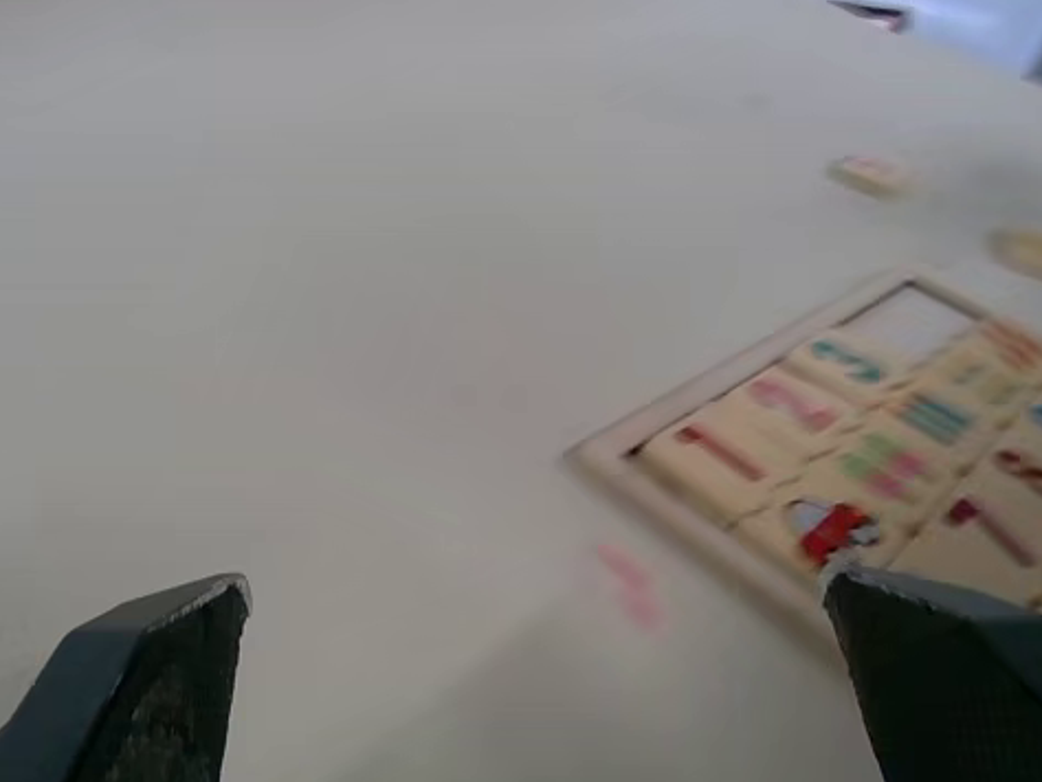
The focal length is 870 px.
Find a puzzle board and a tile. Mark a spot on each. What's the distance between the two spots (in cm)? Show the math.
Puzzle board: at (909, 427), depth ≈ 22.7 cm
Tile: at (704, 455), depth ≈ 19.9 cm
Difference in the image plane ≈ 6.3 cm
Depth difference = 22.7 − 19.9 = 2.8 cm
Straight-line distance = √(difference in the image plane² + depth difference²) = √(6.3² + 2.8²) = 6.9 cm
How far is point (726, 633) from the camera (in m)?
0.16
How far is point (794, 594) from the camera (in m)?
0.17
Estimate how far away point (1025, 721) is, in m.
0.07
